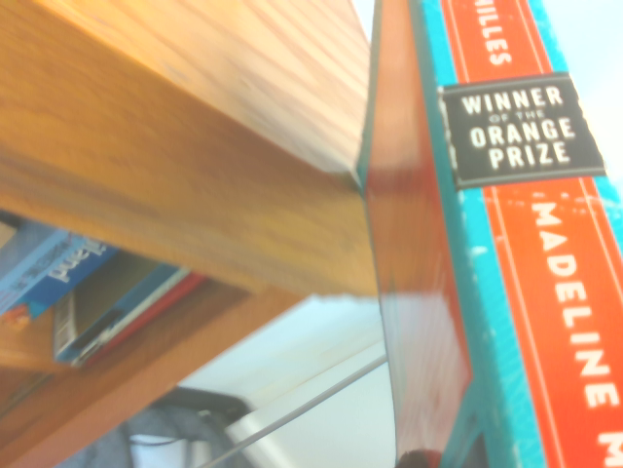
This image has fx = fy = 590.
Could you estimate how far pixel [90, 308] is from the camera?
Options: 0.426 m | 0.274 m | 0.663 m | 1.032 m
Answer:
0.426 m
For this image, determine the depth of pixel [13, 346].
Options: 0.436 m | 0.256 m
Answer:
0.436 m
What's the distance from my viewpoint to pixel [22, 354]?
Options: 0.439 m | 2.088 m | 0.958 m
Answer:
0.439 m
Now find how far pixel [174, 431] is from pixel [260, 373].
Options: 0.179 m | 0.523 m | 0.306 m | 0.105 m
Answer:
0.306 m
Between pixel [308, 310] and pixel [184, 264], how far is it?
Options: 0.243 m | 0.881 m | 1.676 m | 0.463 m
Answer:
0.881 m
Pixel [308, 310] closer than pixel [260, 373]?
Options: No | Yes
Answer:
Yes
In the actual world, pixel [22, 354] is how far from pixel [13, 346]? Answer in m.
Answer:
0.009 m
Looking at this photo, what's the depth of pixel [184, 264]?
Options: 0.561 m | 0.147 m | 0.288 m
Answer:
0.288 m
